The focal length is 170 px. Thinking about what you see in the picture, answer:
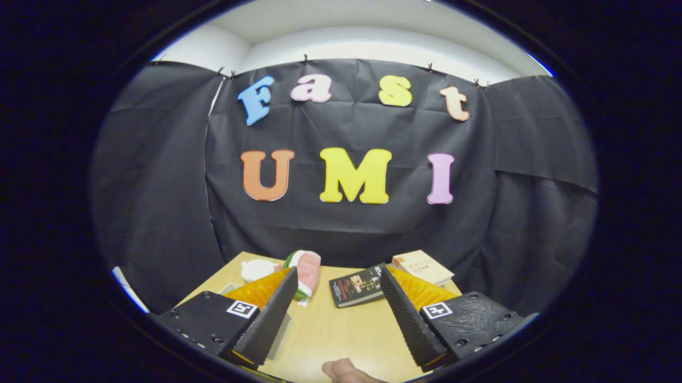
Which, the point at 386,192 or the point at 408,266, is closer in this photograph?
the point at 408,266

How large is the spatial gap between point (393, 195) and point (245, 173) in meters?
0.85

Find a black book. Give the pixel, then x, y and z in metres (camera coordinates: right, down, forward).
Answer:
(356,286), at (0.042, 0.410, 0.578)

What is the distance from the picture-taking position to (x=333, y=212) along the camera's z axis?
890mm

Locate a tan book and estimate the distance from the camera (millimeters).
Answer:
(423,266), 589 millimeters

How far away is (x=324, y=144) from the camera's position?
2.833 feet

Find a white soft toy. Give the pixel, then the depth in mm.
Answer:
(257, 269), 578 mm

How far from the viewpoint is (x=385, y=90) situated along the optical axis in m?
0.80

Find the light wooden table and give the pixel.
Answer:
(341,330)

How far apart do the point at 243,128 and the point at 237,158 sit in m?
0.23

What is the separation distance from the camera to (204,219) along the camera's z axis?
852 mm

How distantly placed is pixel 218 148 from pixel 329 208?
85.6cm

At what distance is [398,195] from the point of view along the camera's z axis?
858 millimetres

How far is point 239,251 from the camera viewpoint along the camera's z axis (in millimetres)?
944

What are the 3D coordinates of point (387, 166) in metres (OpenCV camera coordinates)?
(0.213, -0.167, 0.854)

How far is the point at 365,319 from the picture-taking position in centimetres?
44.5

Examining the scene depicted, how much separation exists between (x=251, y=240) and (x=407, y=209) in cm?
94.7

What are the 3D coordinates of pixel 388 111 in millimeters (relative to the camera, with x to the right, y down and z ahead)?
(232, -521, 813)

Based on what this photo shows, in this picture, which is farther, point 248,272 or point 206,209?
point 206,209

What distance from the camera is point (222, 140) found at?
84.3cm
